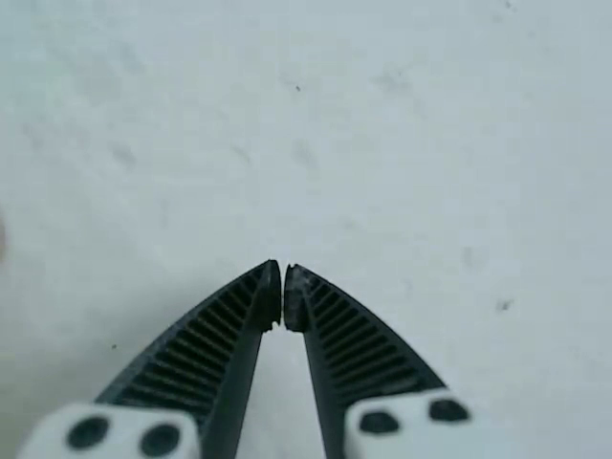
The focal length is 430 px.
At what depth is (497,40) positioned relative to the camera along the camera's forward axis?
19.7 centimetres

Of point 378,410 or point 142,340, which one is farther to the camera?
point 142,340

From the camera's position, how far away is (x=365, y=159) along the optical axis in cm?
17.6

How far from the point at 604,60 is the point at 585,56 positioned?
0.010 m

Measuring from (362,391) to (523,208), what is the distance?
0.431 ft

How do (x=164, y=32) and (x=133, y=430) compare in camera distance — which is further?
(x=164, y=32)

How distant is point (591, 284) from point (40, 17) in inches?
9.59

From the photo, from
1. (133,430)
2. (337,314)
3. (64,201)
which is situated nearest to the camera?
(133,430)

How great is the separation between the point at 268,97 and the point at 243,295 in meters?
0.090

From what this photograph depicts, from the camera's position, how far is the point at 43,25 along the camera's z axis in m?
0.165

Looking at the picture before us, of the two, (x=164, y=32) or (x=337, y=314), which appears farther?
(x=164, y=32)

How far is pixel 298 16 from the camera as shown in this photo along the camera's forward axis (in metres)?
0.182

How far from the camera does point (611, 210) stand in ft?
0.619

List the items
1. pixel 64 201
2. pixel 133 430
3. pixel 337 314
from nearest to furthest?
pixel 133 430 < pixel 337 314 < pixel 64 201

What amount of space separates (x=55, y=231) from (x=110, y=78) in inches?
2.38

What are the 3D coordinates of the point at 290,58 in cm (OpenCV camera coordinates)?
(-0.4, -6.7, 17.8)

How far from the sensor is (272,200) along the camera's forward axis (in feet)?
0.545

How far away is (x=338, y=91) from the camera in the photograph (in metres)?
0.179

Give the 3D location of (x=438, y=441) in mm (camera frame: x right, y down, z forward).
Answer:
(23, 36, 73)

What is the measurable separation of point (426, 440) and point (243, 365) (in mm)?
46

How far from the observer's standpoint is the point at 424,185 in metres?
0.178

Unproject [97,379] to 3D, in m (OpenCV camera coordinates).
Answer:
(-0.067, 0.051, 0.143)

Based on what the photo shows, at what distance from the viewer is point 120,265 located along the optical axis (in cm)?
15.2
